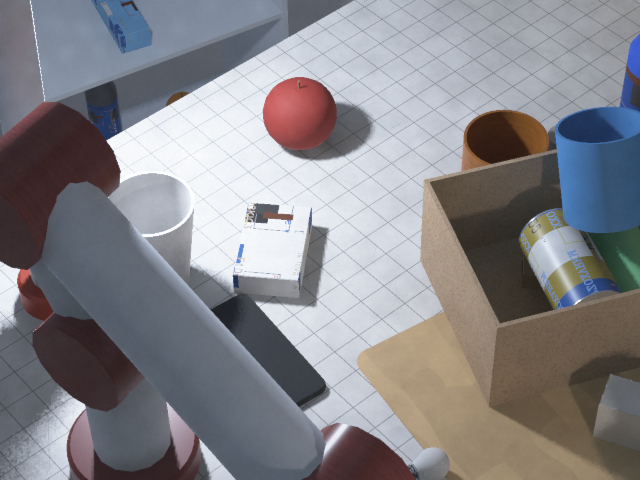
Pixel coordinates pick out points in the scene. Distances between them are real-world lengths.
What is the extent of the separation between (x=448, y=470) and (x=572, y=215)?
0.280 m

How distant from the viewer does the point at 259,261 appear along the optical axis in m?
1.637

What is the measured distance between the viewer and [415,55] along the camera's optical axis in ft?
6.211

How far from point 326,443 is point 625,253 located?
0.511 m

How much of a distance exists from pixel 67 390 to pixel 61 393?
7.70 inches

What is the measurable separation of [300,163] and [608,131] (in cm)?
36.4

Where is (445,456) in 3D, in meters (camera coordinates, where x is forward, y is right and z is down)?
(1.472, 0.116, 0.200)

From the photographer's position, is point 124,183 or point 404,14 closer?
point 124,183

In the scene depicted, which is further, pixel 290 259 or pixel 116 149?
pixel 116 149

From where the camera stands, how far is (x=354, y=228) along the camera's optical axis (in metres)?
1.705

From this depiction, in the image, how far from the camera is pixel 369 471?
1.176 m

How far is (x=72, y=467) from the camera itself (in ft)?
4.804

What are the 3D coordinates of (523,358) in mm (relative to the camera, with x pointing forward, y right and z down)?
(1501, 192, 112)

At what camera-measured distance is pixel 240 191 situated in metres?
1.745

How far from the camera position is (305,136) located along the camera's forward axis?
5.715 feet

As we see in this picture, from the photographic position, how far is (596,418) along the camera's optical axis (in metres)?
1.495

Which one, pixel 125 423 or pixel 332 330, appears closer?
pixel 125 423
